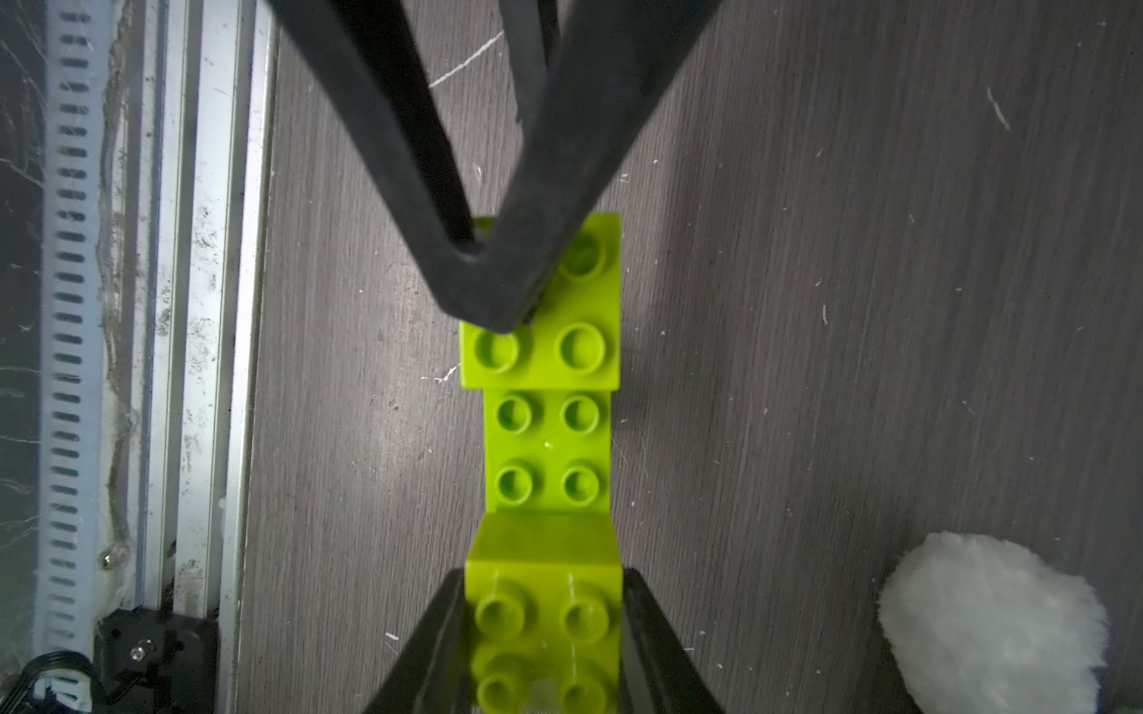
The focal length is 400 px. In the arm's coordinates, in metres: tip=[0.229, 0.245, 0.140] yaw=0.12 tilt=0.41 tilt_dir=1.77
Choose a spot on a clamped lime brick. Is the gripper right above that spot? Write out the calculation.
Clamped lime brick: at (545, 618)
Going straight down, the gripper lands at: (561, 442)
Error right in the image ≈ -0.001 m
Error up in the image ≈ 0.004 m
Image right, in the arm's axes = (cos(yaw), sin(yaw)) = (cos(0.12), sin(0.12)) = (0.993, 0.120)
Image up, in the arm's axes = (-sin(yaw), cos(yaw)) = (-0.120, 0.993)
Move = error right · image right + error up · image up = -0.001 · (0.993, 0.120) + 0.004 · (-0.120, 0.993) = (-0.001, 0.004) m
Goal = tip + move = (0.229, 0.245) + (-0.001, 0.004) = (0.228, 0.249) m
Distance to move = √((-0.001)² + 0.004²) = 0.004 m
Lined up (within 0.02 m)? 0.004 < 0.02, so yes
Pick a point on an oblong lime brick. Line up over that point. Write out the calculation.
Oblong lime brick: at (547, 447)
Going straight down, the gripper lands at: (561, 442)
Error right in the image ≈ -0.001 m
Error up in the image ≈ 0.030 m
Image right, in the arm's axes = (cos(yaw), sin(yaw)) = (cos(0.12), sin(0.12)) = (0.993, 0.120)
Image up, in the arm's axes = (-sin(yaw), cos(yaw)) = (-0.120, 0.993)
Move = error right · image right + error up · image up = -0.001 · (0.993, 0.120) + 0.030 · (-0.120, 0.993) = (-0.005, 0.030) m
Goal = tip + move = (0.229, 0.245) + (-0.005, 0.030) = (0.224, 0.275) m
Distance to move = √((-0.005)² + 0.030²) = 0.030 m
Already lined up (within 0.02 m)? 0.030 ≥ 0.02, so no
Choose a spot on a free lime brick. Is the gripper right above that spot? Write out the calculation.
Free lime brick: at (591, 346)
Going straight down, the gripper lands at: (561, 442)
Error right in the image ≈ 0.007 m
Error up in the image ≈ 0.053 m
Image right, in the arm's axes = (cos(yaw), sin(yaw)) = (cos(0.12), sin(0.12)) = (0.993, 0.120)
Image up, in the arm's axes = (-sin(yaw), cos(yaw)) = (-0.120, 0.993)
Move = error right · image right + error up · image up = 0.007 · (0.993, 0.120) + 0.053 · (-0.120, 0.993) = (0.001, 0.053) m
Goal = tip + move = (0.229, 0.245) + (0.001, 0.053) = (0.230, 0.298) m
Distance to move = √(0.001² + 0.053²) = 0.053 m
Lined up (within 0.02 m)? 0.053 ≥ 0.02, so no
